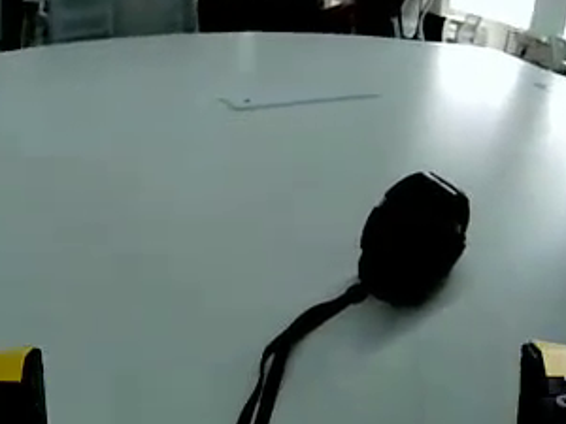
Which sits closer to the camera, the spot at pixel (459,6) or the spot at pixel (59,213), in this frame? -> the spot at pixel (59,213)
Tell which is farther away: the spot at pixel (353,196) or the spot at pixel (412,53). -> The spot at pixel (412,53), by depth.
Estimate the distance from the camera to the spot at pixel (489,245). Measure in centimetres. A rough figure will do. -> Depth: 36 centimeters.
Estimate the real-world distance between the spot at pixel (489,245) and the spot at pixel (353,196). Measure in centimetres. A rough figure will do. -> It comes to 15 centimeters.
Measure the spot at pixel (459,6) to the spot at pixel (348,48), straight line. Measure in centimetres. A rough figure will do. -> Around 522 centimeters, point to point.
